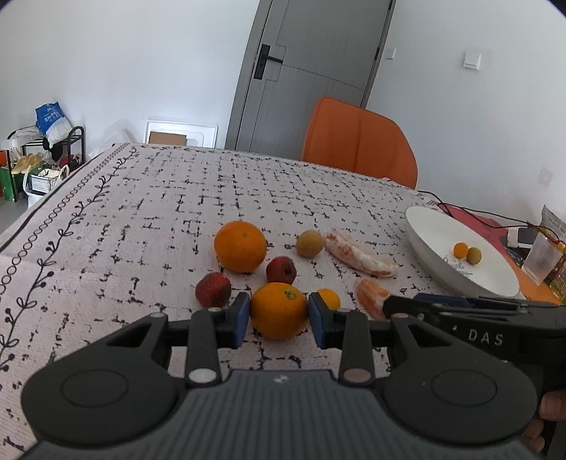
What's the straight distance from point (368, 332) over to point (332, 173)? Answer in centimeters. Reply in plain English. 47.0 cm
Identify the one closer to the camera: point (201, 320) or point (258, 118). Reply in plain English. The nearer one is point (201, 320).
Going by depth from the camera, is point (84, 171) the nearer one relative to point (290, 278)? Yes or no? No.
